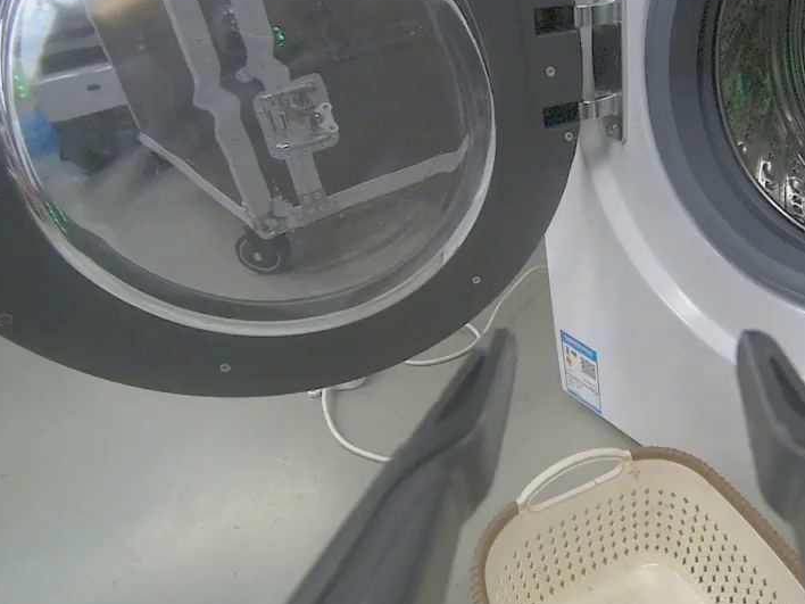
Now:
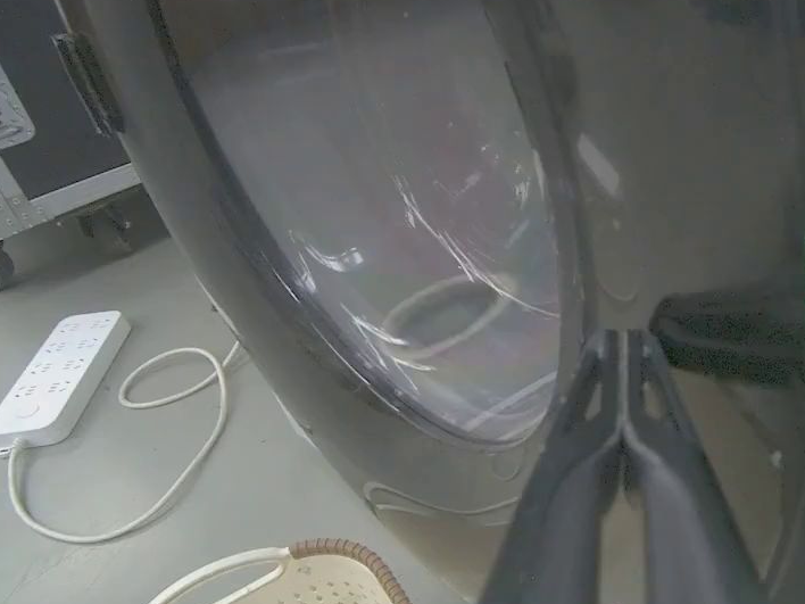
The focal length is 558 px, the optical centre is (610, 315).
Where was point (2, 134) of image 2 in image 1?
[317, 140]
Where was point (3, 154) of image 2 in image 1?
[315, 155]
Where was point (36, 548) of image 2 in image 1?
[356, 466]
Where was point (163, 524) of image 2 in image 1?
hidden
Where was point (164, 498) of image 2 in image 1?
hidden
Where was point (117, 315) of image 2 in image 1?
hidden
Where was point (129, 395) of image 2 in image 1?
hidden
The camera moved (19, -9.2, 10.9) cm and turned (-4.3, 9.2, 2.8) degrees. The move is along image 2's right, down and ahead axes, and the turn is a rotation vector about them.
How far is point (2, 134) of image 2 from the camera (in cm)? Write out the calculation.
In image 1: (317, 140)
Lens distortion: too large to triangulate
Depth: about 75.6 cm
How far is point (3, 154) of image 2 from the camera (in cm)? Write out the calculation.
In image 1: (315, 155)
Lens distortion: too large to triangulate
Depth: about 76.6 cm
